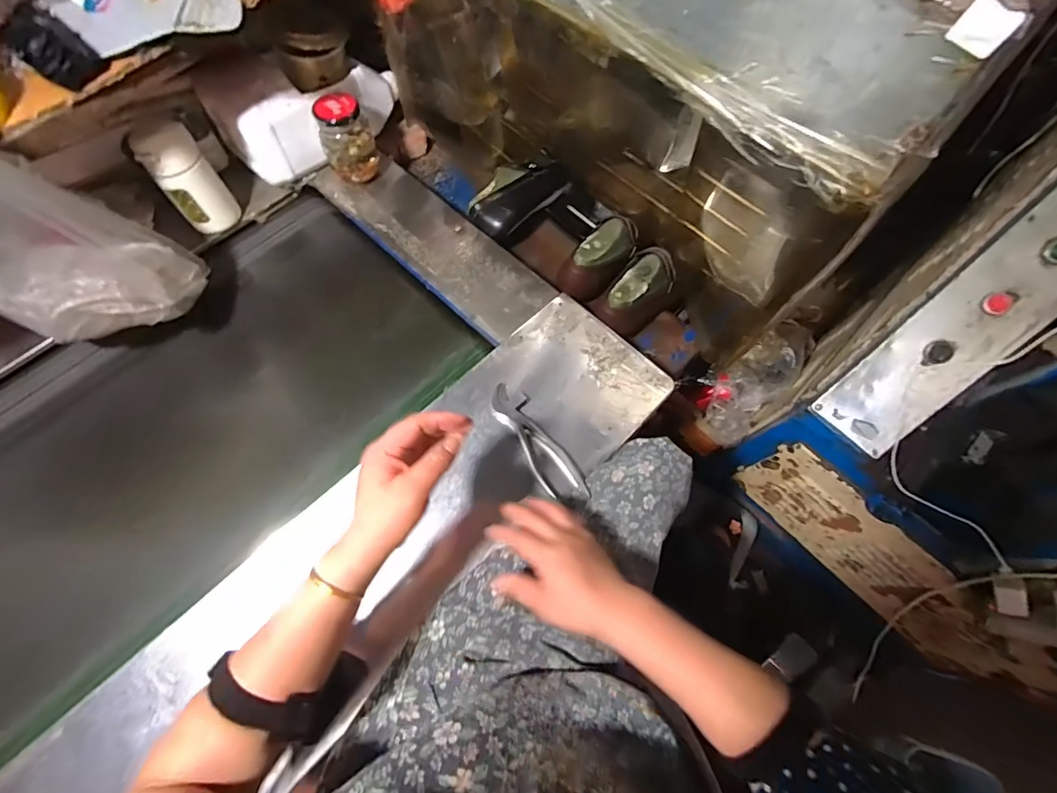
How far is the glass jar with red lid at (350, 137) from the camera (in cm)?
75.7
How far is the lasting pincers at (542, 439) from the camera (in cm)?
60.1
